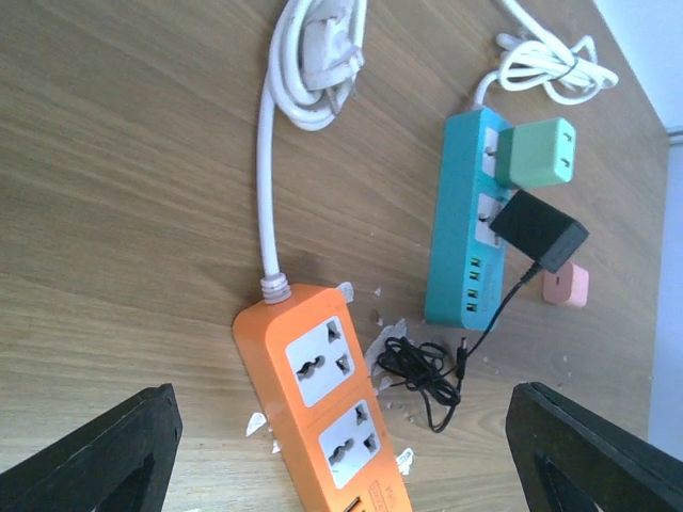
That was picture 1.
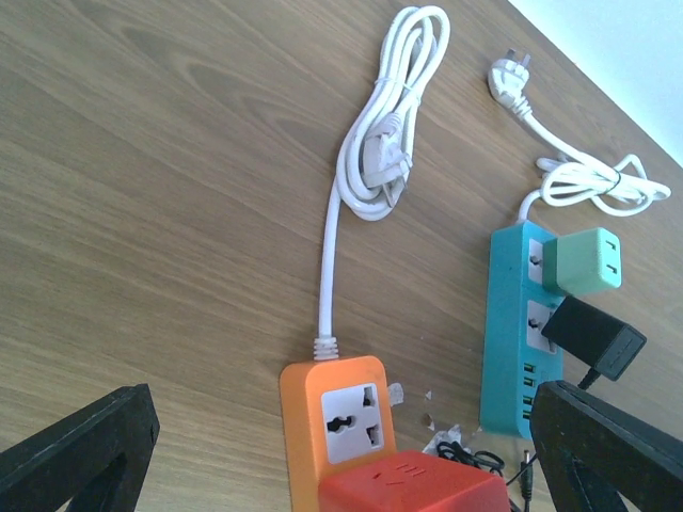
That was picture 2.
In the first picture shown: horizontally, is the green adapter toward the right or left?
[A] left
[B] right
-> [B]
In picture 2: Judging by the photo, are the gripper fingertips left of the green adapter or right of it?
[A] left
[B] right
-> [A]
